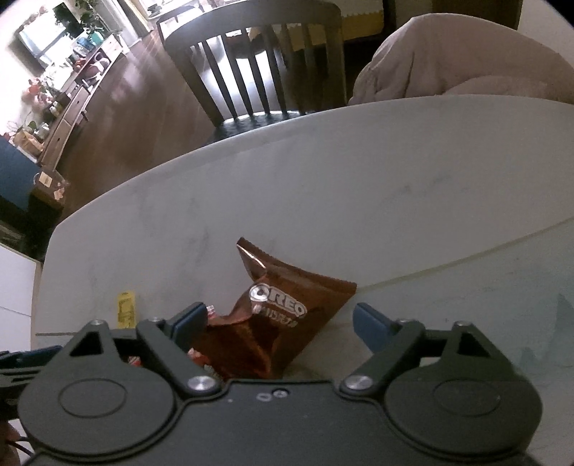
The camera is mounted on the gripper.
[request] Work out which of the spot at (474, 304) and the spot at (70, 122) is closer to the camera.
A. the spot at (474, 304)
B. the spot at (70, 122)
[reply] A.
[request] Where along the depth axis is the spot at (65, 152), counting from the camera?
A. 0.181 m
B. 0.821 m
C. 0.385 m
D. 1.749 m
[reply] D.
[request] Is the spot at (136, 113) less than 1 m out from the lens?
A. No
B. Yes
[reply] A.
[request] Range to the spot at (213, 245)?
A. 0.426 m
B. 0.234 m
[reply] B.
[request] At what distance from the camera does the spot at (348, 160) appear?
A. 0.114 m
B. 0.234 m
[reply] B.
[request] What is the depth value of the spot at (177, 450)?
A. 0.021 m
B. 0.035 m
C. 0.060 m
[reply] B.
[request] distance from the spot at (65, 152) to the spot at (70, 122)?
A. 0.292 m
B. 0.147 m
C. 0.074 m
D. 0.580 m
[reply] A.
